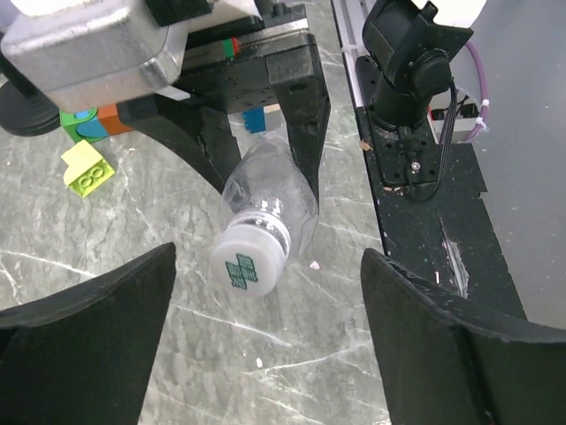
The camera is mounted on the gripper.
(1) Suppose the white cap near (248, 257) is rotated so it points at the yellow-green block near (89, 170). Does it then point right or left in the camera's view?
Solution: left
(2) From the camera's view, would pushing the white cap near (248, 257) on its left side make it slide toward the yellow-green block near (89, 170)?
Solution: no
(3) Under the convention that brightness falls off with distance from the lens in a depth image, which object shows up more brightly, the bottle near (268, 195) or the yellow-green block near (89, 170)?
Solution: the bottle
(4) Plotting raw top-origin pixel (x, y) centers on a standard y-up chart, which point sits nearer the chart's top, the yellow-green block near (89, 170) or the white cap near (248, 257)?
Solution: the white cap
